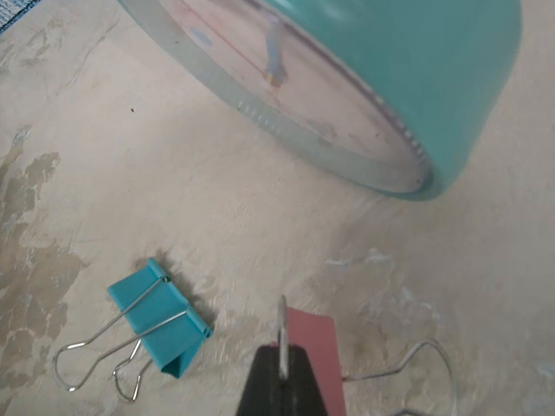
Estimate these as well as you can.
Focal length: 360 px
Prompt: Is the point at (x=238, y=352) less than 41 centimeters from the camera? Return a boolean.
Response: true

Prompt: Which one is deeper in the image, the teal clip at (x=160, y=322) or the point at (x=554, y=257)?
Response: teal clip at (x=160, y=322)

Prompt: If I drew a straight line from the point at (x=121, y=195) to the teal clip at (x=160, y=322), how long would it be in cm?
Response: 8.9

